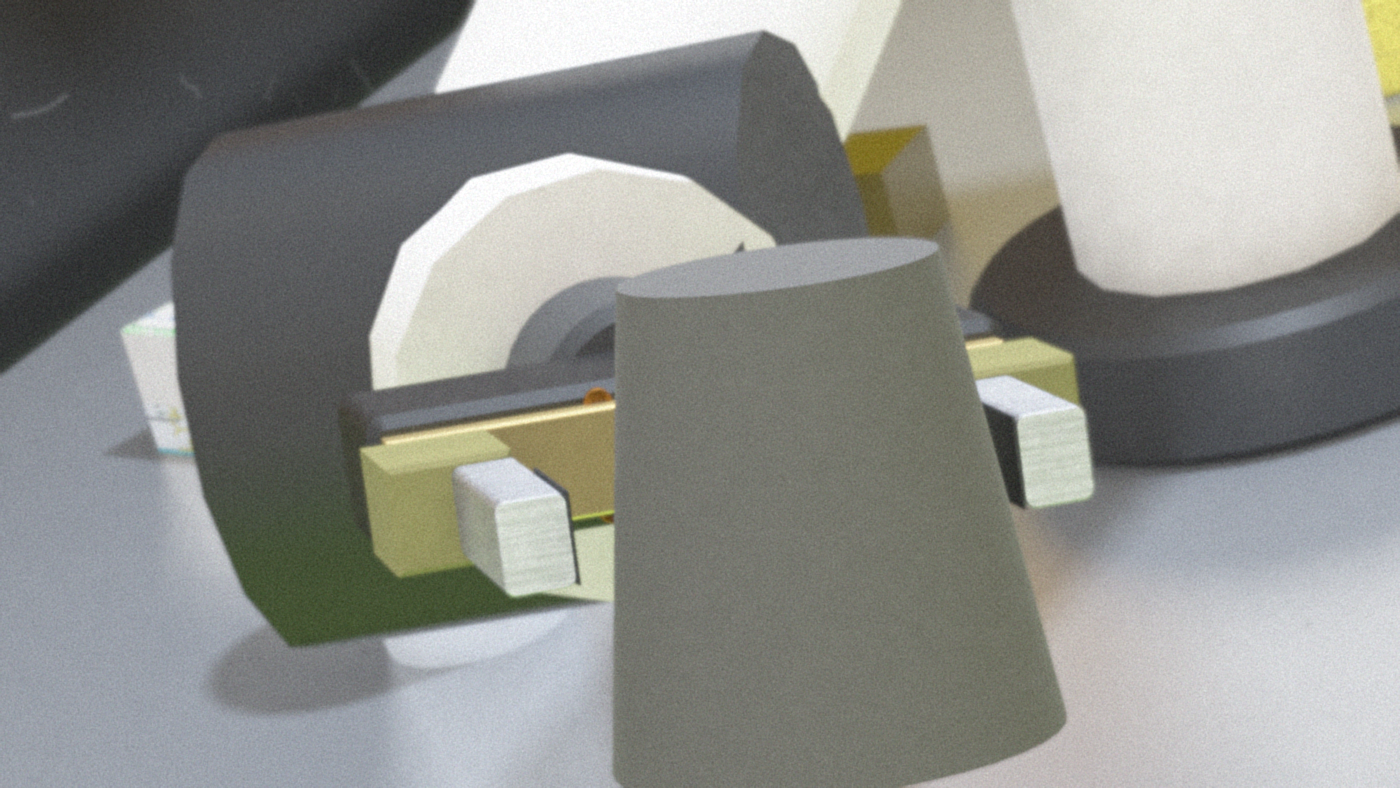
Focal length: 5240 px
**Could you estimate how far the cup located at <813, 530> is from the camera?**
812 mm

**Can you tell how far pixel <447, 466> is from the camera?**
880 mm

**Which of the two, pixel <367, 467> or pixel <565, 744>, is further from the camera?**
Pixel <565, 744>

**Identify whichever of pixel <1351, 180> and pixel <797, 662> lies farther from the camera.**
Pixel <1351, 180>

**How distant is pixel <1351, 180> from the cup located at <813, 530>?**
499 mm

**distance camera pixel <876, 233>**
1465 mm

